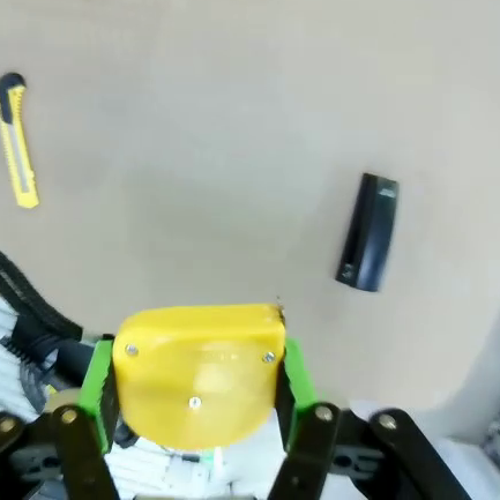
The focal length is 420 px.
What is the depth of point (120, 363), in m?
0.125
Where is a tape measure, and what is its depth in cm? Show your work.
Location: (196, 367)
Edge pixels: (116, 381), (276, 375)
Span in the image = √((276 - 116)² + (381 - 375)²) = 160 px
Actual span ≈ 5.1 cm
Distance from the camera = focal length × actual span / span in the image = 420 × 5.1 / 160 = 13.4 cm
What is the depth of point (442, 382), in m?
0.458
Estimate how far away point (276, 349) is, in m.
0.123
